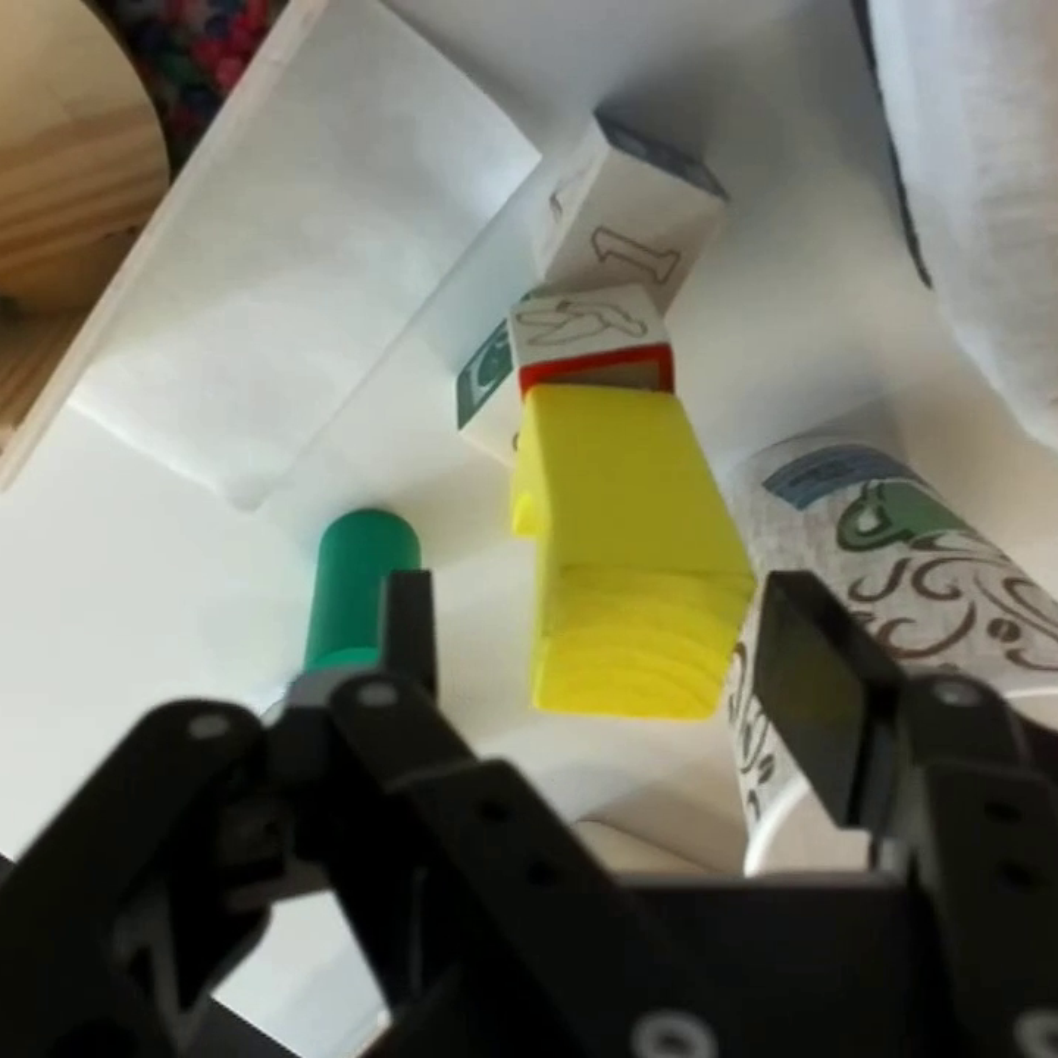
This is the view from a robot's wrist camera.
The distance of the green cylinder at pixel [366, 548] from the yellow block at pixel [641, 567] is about 5.0 inches.
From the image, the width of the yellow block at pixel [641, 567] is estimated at 1.2 inches.
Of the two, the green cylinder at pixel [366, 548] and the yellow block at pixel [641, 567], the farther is the green cylinder.
